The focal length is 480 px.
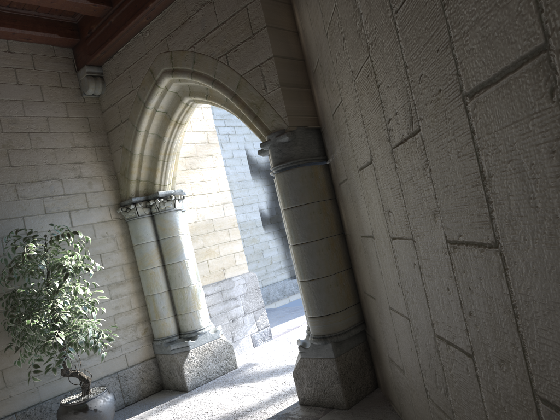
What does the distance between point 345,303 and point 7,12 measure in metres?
3.41

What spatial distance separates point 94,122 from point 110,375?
2222 mm

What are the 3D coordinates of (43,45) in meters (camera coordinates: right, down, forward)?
(-2.01, -1.60, 4.12)

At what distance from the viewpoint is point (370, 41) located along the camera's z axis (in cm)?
167

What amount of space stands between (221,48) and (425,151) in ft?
7.35

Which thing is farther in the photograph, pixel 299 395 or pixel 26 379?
pixel 26 379

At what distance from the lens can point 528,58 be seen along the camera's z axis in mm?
826

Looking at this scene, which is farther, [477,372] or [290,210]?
[290,210]

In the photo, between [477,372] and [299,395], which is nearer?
[477,372]

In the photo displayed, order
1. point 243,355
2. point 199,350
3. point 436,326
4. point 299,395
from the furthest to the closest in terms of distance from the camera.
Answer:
point 243,355 > point 199,350 > point 299,395 > point 436,326

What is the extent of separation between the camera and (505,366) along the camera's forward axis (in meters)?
1.20

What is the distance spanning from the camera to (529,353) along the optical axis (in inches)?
41.7

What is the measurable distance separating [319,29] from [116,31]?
2.05 m

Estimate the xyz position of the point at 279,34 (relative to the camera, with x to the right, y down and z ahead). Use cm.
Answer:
(0, -124, 303)

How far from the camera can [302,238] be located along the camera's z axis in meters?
2.99

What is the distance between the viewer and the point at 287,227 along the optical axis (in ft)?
10.1

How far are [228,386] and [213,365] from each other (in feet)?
1.26

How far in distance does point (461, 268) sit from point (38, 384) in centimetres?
347

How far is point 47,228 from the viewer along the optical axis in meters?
3.91

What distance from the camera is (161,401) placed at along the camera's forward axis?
4045 millimetres

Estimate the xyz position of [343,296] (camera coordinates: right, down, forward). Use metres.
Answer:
(0.40, 0.40, 3.05)

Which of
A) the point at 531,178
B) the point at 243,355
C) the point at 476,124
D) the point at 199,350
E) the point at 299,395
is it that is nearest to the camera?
the point at 531,178

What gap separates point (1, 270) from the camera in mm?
3618
